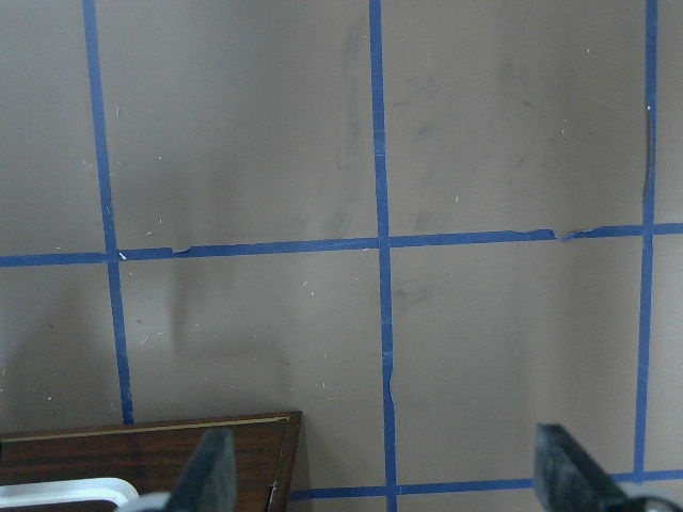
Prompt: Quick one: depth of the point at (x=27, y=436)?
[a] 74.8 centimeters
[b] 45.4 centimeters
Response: b

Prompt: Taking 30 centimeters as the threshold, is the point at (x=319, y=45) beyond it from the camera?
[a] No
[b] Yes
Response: b

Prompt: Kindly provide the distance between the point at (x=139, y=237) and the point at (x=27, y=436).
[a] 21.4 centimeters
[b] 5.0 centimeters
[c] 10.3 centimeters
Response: a

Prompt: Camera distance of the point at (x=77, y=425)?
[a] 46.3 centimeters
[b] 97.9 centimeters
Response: a

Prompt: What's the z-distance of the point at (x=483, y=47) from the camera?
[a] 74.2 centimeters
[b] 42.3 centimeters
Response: b

